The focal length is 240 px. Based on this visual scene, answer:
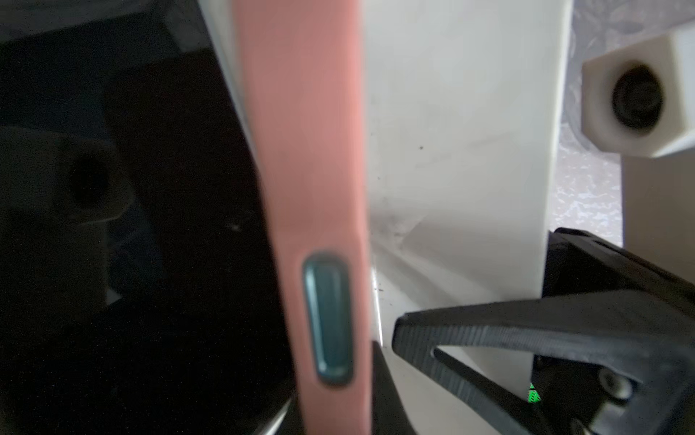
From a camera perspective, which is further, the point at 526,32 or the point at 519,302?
the point at 519,302

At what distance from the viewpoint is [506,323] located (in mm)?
78

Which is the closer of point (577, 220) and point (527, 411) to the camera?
point (527, 411)

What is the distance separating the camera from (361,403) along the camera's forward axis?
6.3 cm

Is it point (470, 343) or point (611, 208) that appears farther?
point (611, 208)

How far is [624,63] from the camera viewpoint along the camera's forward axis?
8.3 centimetres

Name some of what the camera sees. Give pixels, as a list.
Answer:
- pink-cased phone (311, 150)

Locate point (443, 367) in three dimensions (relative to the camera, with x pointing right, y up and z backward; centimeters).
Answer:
(3.6, -5.3, -9.1)

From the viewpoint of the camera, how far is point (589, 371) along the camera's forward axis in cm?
7.8

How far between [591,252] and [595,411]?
0.054 meters

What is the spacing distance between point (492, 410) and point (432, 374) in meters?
0.023

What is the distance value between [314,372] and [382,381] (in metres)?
0.023

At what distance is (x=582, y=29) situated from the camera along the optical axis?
303 millimetres

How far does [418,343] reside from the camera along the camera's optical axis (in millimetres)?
91

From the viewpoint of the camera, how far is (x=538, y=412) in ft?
0.298

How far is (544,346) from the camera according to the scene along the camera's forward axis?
74mm

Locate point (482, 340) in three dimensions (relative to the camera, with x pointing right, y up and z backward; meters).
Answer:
(0.046, -0.039, -0.081)

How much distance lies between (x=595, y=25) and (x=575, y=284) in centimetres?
37.1
